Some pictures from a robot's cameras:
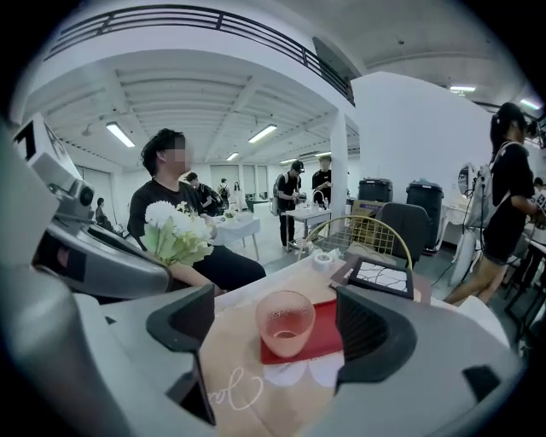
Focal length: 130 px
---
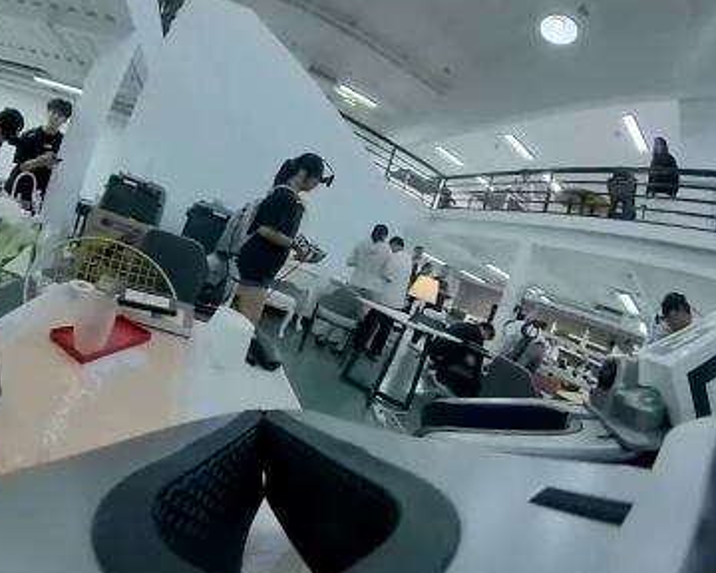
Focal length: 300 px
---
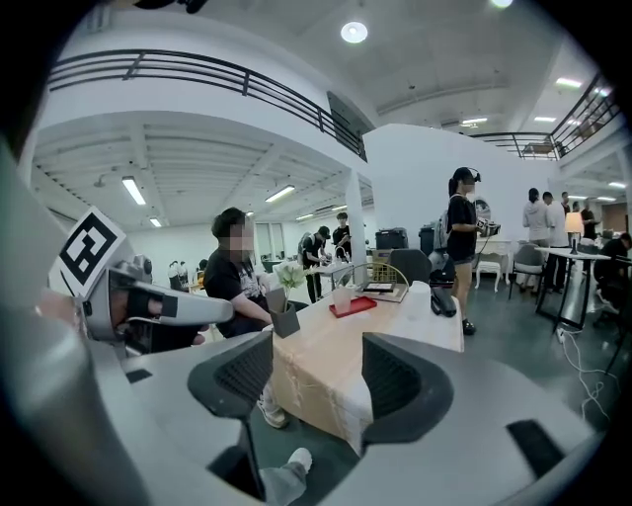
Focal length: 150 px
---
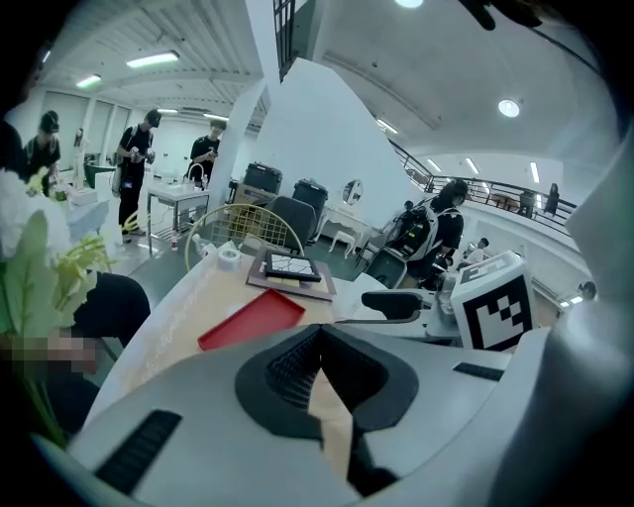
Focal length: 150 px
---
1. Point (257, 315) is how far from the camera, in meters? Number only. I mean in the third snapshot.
0.78
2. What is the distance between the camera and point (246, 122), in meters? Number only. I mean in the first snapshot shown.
2.49
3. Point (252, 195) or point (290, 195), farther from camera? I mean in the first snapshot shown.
point (252, 195)
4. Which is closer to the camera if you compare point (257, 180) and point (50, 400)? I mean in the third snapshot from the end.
point (50, 400)
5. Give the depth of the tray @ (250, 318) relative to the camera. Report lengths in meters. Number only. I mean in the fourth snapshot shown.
0.26
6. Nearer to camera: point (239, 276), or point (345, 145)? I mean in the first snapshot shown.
point (239, 276)
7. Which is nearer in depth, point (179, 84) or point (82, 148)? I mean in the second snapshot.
point (82, 148)
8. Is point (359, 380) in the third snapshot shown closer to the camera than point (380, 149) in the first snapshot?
Yes
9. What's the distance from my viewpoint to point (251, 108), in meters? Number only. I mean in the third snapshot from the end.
2.99
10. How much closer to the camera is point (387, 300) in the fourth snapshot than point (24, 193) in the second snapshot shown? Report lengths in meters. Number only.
1.02
